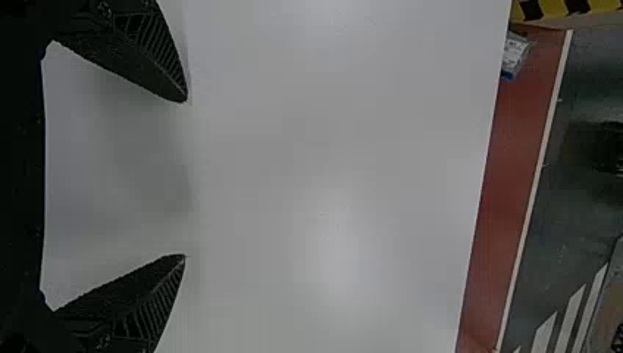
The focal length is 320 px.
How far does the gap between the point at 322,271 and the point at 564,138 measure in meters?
3.23

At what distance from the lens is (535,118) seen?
7.435 ft

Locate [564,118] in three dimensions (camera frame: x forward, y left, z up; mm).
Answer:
(2569, -2066, 463)

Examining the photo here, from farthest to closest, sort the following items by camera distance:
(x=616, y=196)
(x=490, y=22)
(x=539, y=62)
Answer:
1. (x=616, y=196)
2. (x=539, y=62)
3. (x=490, y=22)

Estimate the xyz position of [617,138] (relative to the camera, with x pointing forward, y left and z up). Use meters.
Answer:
(3.564, -3.458, 0.409)

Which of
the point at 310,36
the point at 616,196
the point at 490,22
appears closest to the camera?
the point at 310,36

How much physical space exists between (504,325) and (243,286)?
3.48 metres

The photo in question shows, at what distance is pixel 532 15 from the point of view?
1658 millimetres

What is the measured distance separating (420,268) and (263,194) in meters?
0.21

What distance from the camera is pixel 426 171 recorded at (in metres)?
0.33

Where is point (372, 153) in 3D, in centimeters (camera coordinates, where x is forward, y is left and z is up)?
(28.3, -5.4, 1.9)

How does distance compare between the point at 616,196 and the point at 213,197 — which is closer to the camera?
the point at 213,197

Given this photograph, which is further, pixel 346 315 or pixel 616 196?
pixel 616 196

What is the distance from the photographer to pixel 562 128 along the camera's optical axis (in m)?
2.59

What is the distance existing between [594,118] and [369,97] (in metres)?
3.78

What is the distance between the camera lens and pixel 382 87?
10.56 inches

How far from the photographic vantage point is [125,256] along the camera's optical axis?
0.817 ft

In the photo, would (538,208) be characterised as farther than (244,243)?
Yes

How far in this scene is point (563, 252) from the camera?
345.2 cm

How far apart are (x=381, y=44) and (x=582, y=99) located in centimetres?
336.1

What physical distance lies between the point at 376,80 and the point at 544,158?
9.480ft

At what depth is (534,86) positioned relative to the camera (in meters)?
2.13

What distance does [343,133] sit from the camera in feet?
0.87
